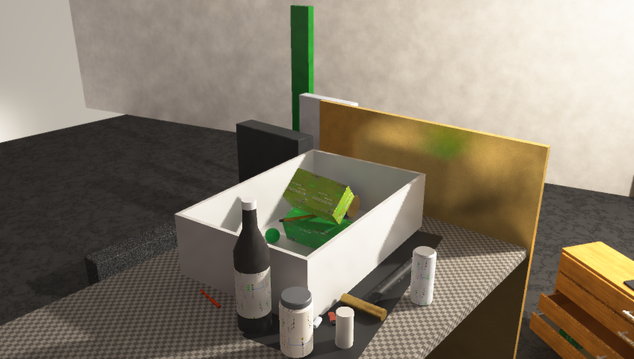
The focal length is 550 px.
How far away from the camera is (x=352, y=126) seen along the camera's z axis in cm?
183.5

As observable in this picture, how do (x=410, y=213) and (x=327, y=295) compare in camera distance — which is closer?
(x=327, y=295)

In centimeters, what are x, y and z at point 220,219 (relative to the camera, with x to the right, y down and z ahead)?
(-26.1, 10.8, 149.1)

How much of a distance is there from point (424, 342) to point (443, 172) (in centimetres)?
62.5

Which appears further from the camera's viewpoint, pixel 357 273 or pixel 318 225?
pixel 318 225

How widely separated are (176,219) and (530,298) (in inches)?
79.27

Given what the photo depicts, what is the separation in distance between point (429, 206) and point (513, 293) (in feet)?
1.156

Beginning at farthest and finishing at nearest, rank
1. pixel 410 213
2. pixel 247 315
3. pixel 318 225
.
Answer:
1. pixel 410 213
2. pixel 318 225
3. pixel 247 315

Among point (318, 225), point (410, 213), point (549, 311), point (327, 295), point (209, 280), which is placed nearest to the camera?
point (327, 295)

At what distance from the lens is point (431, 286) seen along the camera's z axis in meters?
1.275

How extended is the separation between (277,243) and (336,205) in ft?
0.801

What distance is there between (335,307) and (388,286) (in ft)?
0.464

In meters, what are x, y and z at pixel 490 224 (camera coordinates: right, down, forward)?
(0.502, 0.131, 1.604)

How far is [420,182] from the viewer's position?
159.2 centimetres

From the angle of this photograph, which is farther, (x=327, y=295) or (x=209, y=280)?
(x=209, y=280)

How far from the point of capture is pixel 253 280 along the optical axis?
3.761ft

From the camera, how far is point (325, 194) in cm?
145.3

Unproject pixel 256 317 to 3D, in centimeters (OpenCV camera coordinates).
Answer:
(-13.0, 29.5, 118.1)

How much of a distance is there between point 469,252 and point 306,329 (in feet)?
2.047

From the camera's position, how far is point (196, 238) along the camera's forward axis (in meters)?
1.342

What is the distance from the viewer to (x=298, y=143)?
9.625 feet

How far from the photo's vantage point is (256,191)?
159.9 centimetres

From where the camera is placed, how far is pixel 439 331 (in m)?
1.205
